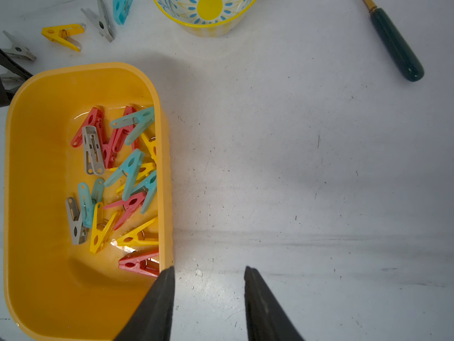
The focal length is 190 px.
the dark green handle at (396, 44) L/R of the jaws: Right.
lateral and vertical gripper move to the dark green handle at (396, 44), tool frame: Right by 8 inches and up by 4 inches.
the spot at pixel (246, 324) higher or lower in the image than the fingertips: Lower.
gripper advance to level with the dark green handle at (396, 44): 7 inches.
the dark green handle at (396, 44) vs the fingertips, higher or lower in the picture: Higher.
